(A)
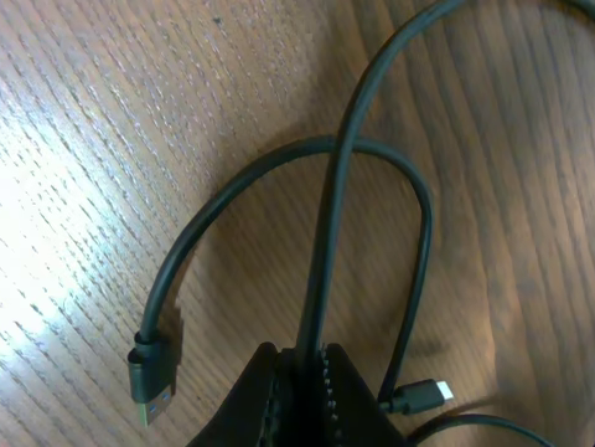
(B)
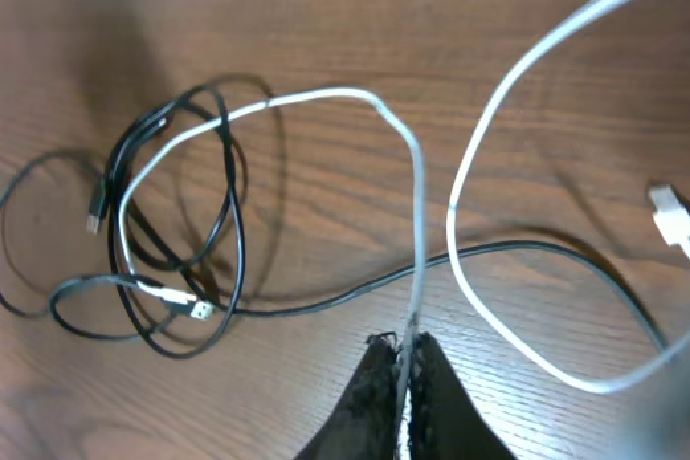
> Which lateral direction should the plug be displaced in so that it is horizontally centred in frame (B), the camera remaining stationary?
left
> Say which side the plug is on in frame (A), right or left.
left
